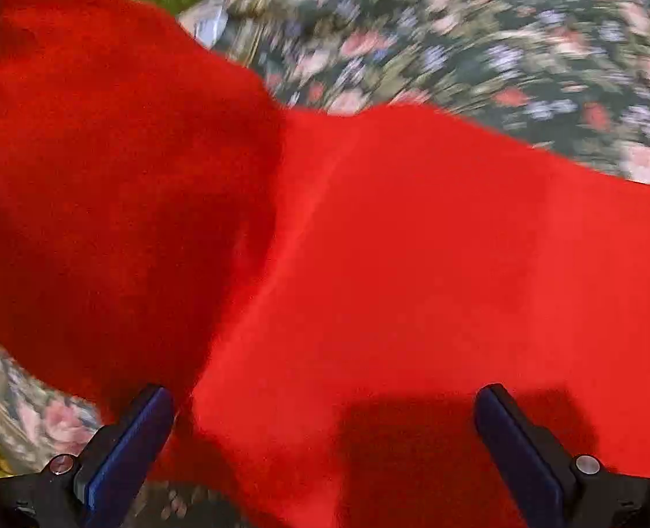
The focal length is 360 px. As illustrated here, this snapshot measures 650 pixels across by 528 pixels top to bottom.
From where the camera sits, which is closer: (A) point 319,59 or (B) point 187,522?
(B) point 187,522

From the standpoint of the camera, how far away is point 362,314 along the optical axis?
0.438ft

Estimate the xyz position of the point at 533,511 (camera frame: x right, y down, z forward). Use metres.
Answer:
(0.051, 0.059, 0.060)

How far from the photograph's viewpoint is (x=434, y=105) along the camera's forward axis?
230 mm

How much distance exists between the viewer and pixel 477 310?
0.418 feet

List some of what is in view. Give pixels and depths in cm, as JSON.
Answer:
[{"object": "large red garment", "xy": [448, 266], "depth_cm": 13.7}, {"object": "floral bedspread", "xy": [506, 22], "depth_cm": 27.4}]

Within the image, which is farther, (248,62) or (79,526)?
(248,62)

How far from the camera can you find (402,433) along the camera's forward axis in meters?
0.113

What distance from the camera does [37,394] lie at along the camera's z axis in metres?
0.239

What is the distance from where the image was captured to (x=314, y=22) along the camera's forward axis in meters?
0.380

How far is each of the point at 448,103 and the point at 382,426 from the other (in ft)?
0.685

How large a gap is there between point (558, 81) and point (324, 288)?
8.51 inches

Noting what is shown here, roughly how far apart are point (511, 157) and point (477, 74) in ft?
0.335

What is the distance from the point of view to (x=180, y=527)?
14.1 centimetres

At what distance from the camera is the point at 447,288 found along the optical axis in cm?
13.3

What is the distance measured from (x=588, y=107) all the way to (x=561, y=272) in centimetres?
13.6

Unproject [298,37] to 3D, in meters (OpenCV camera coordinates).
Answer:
(-0.033, -0.297, 0.400)

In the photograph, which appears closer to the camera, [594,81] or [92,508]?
[92,508]
